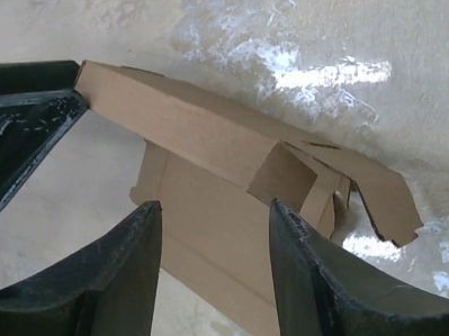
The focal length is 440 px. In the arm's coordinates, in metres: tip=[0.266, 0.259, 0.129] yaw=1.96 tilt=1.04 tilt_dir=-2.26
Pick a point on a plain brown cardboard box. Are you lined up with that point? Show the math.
Plain brown cardboard box: at (222, 159)
Going straight down, the gripper lands at: (343, 189)
Error right in the image: about -0.015 m
Error up in the image: about 0.017 m
Image right, in the arm's axes = (cos(yaw), sin(yaw)) = (cos(1.96), sin(1.96)) = (-0.379, 0.925)
Image up, in the arm's axes = (-sin(yaw), cos(yaw)) = (-0.925, -0.379)
Move = error right * image right + error up * image up = -0.015 * (-0.379, 0.925) + 0.017 * (-0.925, -0.379) = (-0.010, -0.020) m
New position = tip + move = (0.266, 0.259) + (-0.010, -0.020) = (0.256, 0.239) m
Distance to move = sqrt((-0.010)^2 + (-0.020)^2) = 0.022 m
Lined up (within 0.02 m)? 0.022 >= 0.02, so no
